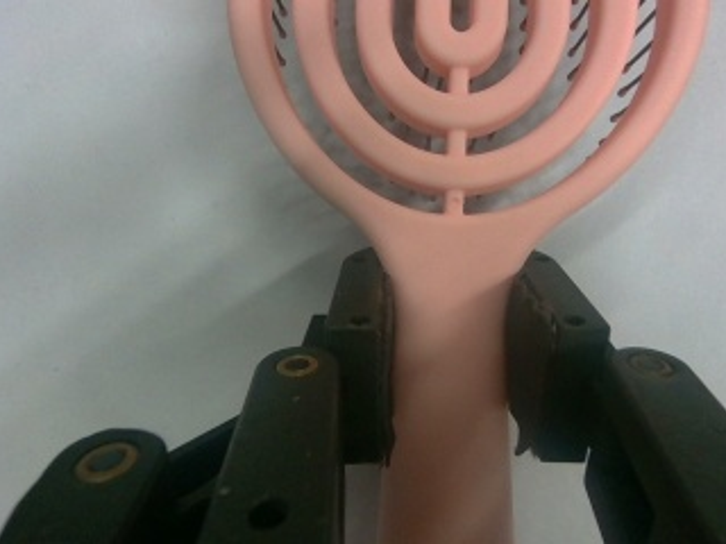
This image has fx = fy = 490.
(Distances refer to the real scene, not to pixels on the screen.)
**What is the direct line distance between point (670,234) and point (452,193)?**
Estimated: 6 centimetres.

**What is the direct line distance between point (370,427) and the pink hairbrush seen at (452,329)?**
Estimated: 2 centimetres.

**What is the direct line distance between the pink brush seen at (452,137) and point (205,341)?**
Estimated: 7 centimetres.

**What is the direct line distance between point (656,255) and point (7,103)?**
Estimated: 15 centimetres.

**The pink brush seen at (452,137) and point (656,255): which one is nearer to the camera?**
The closer one is the pink brush seen at (452,137).

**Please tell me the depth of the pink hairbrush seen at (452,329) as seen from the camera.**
I'd say 7 centimetres.

